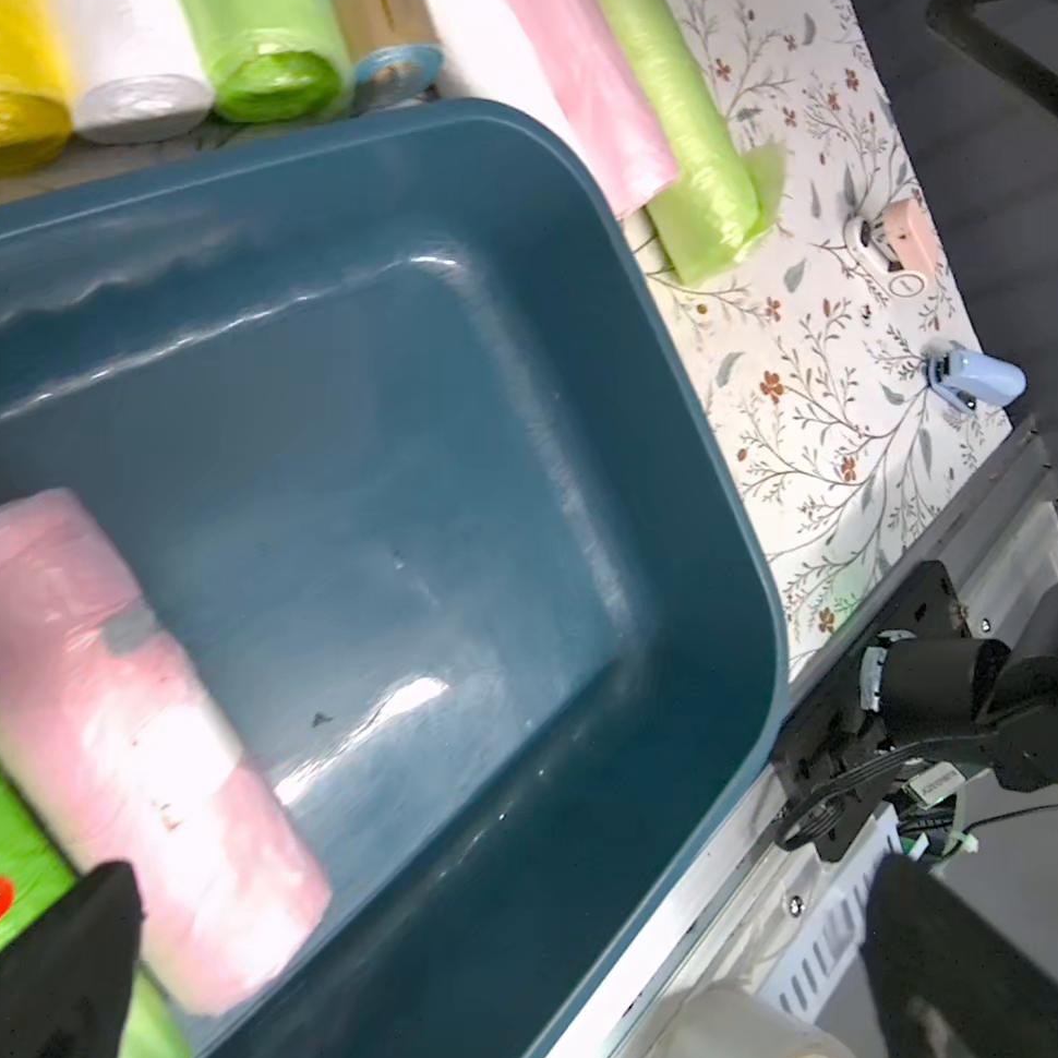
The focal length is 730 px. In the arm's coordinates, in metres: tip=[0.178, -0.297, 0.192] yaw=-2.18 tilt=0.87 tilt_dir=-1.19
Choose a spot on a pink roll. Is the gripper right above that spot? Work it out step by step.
Pink roll: pixel (22, 613)
Where the gripper would land: (247, 771)
Gap right in the image ≈ -0.057 m
Gap up in the image ≈ 0.037 m
Image right, in the arm's axes = (cos(yaw), sin(yaw)) = (cos(-2.18), sin(-2.18)) = (-0.572, -0.820)
Image up, in the arm's axes = (-sin(yaw), cos(yaw)) = (0.820, -0.572)
Move = gap right × image right + gap up × image up = -0.057 × (-0.572, -0.820) + 0.037 × (0.820, -0.572) = (0.063, 0.026) m
Target = tip + move = (0.178, -0.297) + (0.063, 0.026) = (0.241, -0.271) m
Length of the move = √(0.063² + 0.026²) = 0.068 m
Lined up (within 0.02 m)? 0.068 ≥ 0.02, so no
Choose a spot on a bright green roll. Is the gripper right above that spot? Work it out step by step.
Bright green roll: pixel (262, 19)
Where the gripper would land: (247, 771)
Gap right in the image ≈ -0.012 m (as if seen from straight overhead; perspective puts the point's pixel right of the landing spot)
Gap up in the image ≈ 0.218 m
Image right, in the arm's axes = (cos(yaw), sin(yaw)) = (cos(-2.18), sin(-2.18)) = (-0.572, -0.820)
Image up, in the arm's axes = (-sin(yaw), cos(yaw)) = (0.820, -0.572)
Move = gap right × image right + gap up × image up = -0.012 × (-0.572, -0.820) + 0.218 × (0.820, -0.572) = (0.186, -0.115) m
Target = tip + move = (0.178, -0.297) + (0.186, -0.115) = (0.364, -0.412) m
Length of the move = √(0.186² + (-0.115)²) = 0.219 m
Lined up (within 0.02 m)? 0.219 ≥ 0.02, so no
